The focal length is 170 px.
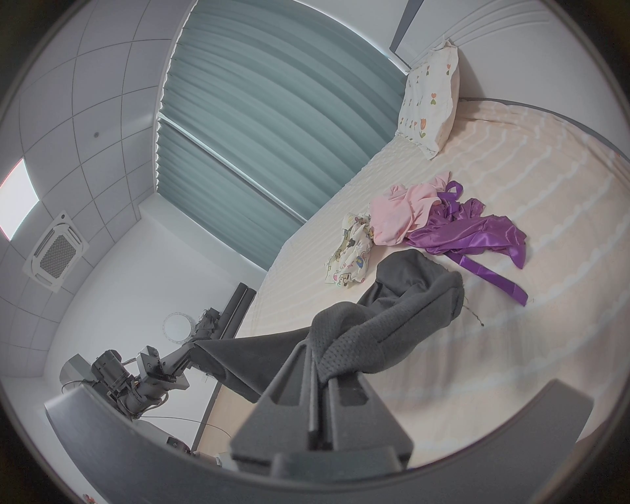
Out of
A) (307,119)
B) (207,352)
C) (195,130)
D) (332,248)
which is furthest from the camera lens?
(195,130)

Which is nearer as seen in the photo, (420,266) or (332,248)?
(420,266)

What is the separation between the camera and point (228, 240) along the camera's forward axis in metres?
2.867

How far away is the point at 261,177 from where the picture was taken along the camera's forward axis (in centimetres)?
183.4

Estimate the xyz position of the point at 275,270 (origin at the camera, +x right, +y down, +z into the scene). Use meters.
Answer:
(-0.356, 0.164, 1.522)

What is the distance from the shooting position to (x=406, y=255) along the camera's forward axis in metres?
0.296

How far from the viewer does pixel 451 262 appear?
0.267m

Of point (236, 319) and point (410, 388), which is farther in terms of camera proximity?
point (236, 319)

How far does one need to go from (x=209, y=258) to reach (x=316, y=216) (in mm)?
2267

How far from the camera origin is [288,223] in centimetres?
223.1

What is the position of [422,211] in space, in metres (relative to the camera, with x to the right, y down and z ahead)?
(0.239, -0.092, 0.330)

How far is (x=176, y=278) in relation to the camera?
2.372 m

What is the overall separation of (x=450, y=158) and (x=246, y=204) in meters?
2.245

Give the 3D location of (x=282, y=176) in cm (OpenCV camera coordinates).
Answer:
(-35.0, -84.4, 177.4)

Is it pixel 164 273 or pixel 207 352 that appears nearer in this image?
pixel 207 352

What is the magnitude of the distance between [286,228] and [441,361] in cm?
226.4

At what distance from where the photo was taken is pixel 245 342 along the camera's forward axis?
0.743 ft

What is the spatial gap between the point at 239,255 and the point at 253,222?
0.951 meters

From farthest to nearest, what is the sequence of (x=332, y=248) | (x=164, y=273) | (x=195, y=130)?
(x=164, y=273) → (x=195, y=130) → (x=332, y=248)

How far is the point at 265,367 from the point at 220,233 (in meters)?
3.065

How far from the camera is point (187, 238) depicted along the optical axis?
2.576 metres

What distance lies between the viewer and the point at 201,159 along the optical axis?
1787mm

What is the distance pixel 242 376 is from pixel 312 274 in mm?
601
